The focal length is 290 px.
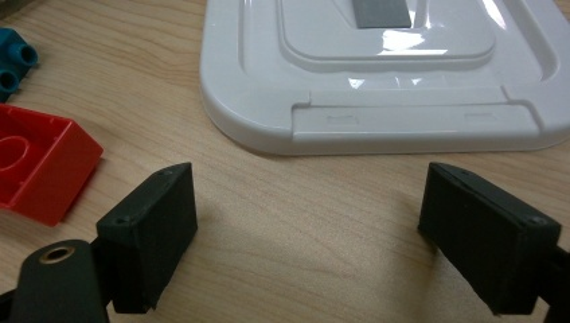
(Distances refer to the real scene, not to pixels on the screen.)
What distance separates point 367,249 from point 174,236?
6.1cm

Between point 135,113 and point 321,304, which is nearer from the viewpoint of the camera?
point 321,304

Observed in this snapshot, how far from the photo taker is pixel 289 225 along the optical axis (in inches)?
3.97

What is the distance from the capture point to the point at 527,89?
0.116 m

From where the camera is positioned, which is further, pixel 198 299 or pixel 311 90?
pixel 311 90

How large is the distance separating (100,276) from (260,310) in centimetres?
4.9

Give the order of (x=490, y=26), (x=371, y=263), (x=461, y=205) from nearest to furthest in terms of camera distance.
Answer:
(x=461, y=205)
(x=371, y=263)
(x=490, y=26)

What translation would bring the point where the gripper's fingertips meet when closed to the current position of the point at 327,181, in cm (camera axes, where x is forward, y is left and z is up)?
(-0.3, -0.7, -0.1)

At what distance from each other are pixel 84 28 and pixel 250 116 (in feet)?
0.378

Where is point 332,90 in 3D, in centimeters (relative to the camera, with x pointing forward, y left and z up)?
(11.6, -1.9, 2.8)

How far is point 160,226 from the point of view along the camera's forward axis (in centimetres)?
6.3

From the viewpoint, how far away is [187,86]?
132mm

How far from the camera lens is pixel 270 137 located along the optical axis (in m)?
0.108

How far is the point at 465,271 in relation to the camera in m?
0.071

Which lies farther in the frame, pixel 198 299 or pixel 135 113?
pixel 135 113

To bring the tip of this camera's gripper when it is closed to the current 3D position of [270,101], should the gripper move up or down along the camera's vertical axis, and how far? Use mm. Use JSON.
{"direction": "up", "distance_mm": 29}

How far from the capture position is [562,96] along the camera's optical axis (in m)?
0.114

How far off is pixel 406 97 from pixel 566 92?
6.3 cm

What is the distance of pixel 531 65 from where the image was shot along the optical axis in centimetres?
12.9

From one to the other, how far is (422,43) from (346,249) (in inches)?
3.84

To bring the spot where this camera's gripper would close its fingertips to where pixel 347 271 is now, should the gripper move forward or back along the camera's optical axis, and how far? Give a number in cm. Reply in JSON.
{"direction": "back", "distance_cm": 1.9}

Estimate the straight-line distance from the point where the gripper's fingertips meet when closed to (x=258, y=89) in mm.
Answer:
40

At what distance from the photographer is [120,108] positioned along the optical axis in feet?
0.414

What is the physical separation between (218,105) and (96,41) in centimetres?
8.8

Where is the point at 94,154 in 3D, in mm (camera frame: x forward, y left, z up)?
(107, 70, 3)

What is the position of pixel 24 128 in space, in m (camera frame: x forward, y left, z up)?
(0.101, 0.090, 0.011)

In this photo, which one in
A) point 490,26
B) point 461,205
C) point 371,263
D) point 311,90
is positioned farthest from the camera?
point 490,26
